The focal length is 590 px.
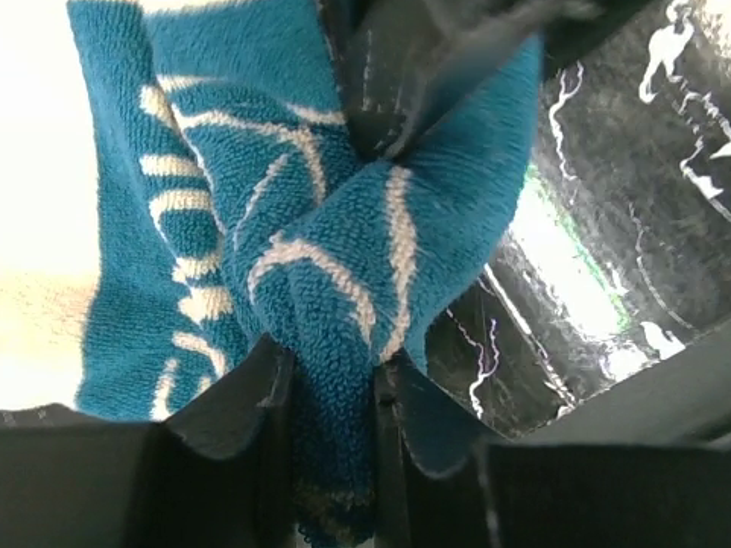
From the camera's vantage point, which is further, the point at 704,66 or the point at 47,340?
the point at 47,340

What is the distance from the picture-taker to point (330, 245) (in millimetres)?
117

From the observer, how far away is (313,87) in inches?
5.21

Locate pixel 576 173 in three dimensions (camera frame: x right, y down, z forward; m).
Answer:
(0.062, -0.030, 0.175)

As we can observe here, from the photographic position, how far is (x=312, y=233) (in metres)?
0.12

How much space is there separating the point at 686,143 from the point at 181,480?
174 millimetres

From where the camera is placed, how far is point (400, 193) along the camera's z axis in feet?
0.40

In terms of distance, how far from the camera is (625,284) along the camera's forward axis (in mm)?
179

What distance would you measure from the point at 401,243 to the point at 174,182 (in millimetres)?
73

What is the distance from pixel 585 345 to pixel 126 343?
14.3 centimetres

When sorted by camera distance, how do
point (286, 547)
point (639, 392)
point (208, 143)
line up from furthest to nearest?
point (639, 392) → point (208, 143) → point (286, 547)

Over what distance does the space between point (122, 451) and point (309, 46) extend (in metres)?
0.11

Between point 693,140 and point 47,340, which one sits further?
point 47,340

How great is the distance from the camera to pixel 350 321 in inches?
4.46

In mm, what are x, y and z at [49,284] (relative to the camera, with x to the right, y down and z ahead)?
(-106, 4, 195)

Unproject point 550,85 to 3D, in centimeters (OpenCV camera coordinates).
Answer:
(5.4, -5.5, 17.2)

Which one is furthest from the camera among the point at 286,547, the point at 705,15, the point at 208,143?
the point at 705,15

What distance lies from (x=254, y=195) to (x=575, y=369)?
114 millimetres

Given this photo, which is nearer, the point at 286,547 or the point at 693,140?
the point at 286,547

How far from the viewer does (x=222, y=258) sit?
15.5 cm

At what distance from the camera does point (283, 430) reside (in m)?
0.09

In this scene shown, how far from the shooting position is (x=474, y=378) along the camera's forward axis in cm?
18.9
